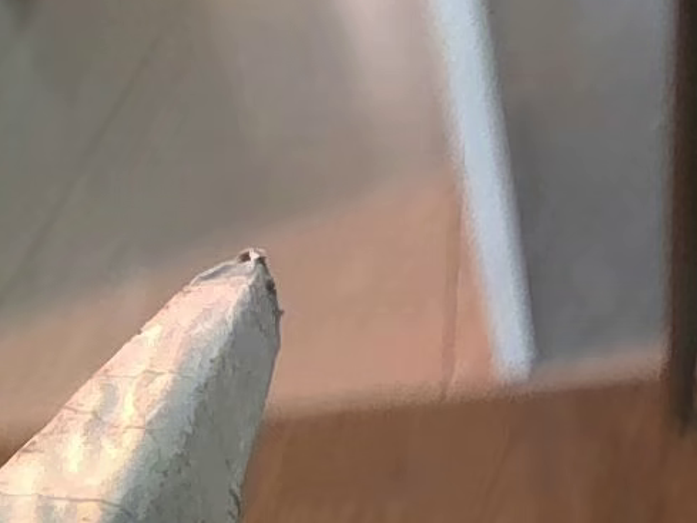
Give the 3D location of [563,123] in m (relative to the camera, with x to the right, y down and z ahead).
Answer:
(0.321, -0.207, 1.363)

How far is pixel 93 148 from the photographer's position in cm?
159.1

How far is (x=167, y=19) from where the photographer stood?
1.93 meters

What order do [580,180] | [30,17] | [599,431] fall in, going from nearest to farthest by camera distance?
[599,431]
[580,180]
[30,17]

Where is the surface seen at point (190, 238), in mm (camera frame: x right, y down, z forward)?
(-203, -28, 1337)

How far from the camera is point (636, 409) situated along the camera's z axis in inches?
36.13

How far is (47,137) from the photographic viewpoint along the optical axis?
64.84 inches

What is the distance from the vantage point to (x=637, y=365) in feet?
3.17

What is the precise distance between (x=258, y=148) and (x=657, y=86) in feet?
2.02

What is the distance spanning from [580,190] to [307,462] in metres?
0.53

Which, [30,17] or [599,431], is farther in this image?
[30,17]

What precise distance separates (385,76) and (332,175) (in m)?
0.29

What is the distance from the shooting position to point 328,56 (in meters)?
1.69

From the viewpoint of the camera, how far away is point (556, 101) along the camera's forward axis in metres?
1.42

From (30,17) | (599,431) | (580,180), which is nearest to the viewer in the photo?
(599,431)

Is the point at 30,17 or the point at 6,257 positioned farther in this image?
the point at 30,17

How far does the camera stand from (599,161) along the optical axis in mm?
1269

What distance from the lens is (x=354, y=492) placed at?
933mm

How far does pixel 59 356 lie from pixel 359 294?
365mm

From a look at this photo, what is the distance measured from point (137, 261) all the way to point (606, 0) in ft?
3.03

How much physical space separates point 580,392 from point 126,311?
60.0cm

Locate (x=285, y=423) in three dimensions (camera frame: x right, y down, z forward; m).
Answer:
(-0.063, 0.177, 1.036)
